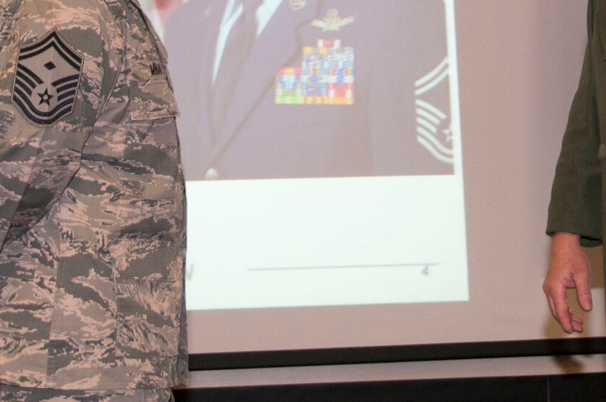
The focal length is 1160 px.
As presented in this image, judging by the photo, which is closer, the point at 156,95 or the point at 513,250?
the point at 156,95

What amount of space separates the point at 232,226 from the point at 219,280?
0.58 feet

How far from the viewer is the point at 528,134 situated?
3.86m

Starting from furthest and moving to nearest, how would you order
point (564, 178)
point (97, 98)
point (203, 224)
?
point (203, 224) → point (564, 178) → point (97, 98)

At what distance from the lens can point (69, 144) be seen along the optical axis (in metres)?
1.56

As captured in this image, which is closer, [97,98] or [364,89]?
[97,98]

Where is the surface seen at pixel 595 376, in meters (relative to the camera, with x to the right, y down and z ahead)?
(0.98, 0.58, 3.95)

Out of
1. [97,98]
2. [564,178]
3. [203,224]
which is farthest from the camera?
[203,224]

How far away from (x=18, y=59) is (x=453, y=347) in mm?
2514

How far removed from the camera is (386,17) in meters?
3.75

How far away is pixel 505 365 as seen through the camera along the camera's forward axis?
3.94 meters

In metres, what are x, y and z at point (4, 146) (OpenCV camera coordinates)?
(-0.39, -0.07, 1.53)

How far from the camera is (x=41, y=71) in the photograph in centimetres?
153

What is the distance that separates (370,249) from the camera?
3729 mm

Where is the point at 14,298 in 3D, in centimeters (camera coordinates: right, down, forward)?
(-40, 13, 162)

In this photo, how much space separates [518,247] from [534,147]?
335 mm

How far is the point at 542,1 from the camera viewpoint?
3876 millimetres

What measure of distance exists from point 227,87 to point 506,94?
933 mm

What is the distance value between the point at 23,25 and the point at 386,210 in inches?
89.6

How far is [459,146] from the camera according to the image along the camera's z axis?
3.81 m

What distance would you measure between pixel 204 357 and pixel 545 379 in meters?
1.14

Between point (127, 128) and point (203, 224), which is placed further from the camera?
point (203, 224)

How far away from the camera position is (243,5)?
370cm
